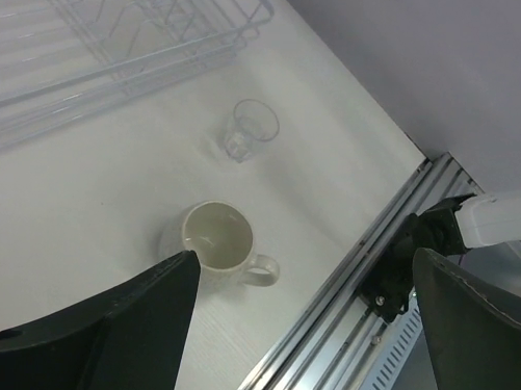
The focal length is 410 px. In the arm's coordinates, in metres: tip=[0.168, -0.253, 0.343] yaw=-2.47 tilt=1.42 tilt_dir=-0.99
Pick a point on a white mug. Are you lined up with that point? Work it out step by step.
White mug: at (211, 228)
Spot straight below the gripper: (145, 372)
Offset right in the image ≈ 0.034 m
Offset up in the image ≈ 0.146 m
Image right, in the arm's axes = (cos(yaw), sin(yaw)) = (cos(-2.47), sin(-2.47)) = (-0.783, -0.622)
Image up, in the arm's axes = (-sin(yaw), cos(yaw)) = (0.622, -0.783)
Move = offset right * image right + offset up * image up = 0.034 * (-0.783, -0.622) + 0.146 * (0.622, -0.783) = (0.064, -0.135) m
Goal = tip + move = (0.168, -0.253) + (0.064, -0.135) = (0.232, -0.388) m
Length of the move = sqrt(0.064^2 + (-0.135)^2) = 0.149 m
Lined up (within 0.02 m)? 0.149 >= 0.02, so no
